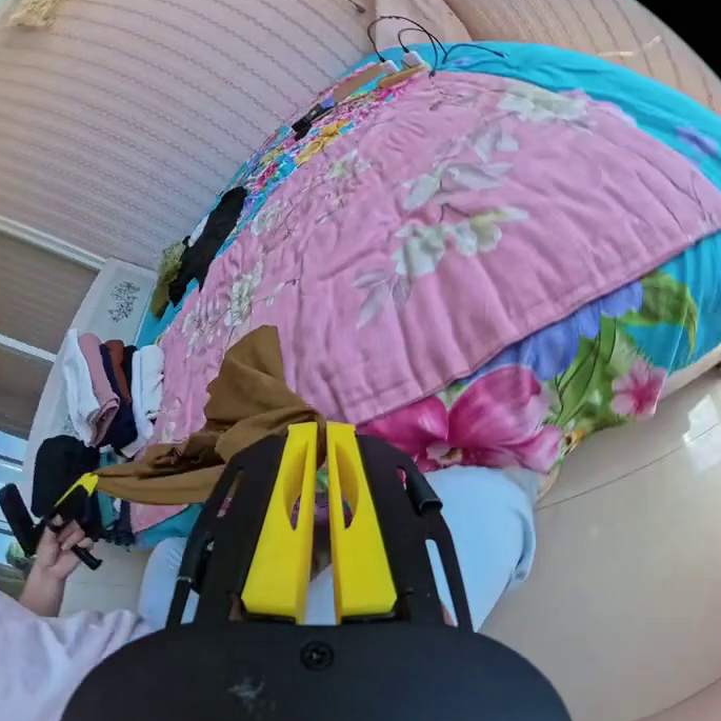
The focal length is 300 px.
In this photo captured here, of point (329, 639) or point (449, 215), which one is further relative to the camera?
point (449, 215)

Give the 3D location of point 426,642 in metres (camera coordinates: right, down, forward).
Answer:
(0.015, 0.050, 0.038)

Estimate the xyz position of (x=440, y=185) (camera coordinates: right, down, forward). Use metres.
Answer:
(0.104, -0.220, 0.344)

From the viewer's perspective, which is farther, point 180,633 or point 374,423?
point 374,423

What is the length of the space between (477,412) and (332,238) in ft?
1.105

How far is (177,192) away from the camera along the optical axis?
57.63 inches

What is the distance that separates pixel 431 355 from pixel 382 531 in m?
0.212

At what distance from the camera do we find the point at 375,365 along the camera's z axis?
0.965 ft

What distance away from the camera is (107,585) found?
0.790m

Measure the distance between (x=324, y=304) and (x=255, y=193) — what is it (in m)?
0.860

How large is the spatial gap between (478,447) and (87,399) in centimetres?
90.6

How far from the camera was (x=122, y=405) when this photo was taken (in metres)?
0.663

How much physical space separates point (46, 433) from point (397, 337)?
1563mm

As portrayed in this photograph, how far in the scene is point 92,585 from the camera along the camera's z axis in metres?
0.728

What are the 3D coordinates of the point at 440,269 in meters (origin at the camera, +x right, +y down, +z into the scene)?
(0.080, -0.091, 0.292)

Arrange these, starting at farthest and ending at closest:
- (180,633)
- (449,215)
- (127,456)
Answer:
1. (127,456)
2. (449,215)
3. (180,633)

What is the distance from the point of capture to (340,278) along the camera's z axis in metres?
0.381

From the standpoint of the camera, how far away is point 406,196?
38.1 centimetres

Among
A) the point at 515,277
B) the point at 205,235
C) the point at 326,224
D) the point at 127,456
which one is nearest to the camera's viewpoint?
the point at 515,277

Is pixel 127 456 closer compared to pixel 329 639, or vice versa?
pixel 329 639

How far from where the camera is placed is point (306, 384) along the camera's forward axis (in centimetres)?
33.7

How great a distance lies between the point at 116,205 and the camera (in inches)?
52.99

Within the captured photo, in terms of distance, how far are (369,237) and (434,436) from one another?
0.878ft
